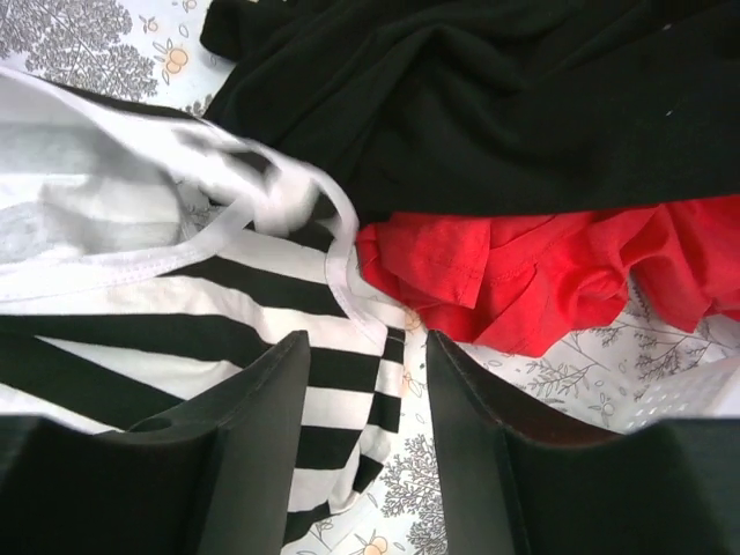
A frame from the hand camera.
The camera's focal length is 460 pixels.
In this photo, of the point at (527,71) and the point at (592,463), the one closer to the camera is the point at (592,463).
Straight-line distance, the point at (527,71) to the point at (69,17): 10.4 inches.
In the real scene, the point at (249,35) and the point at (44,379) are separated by 7.6 inches, point to point.
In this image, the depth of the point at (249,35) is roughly 9.5 inches.
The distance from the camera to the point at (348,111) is 8.6 inches.
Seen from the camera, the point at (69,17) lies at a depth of 10.5 inches.
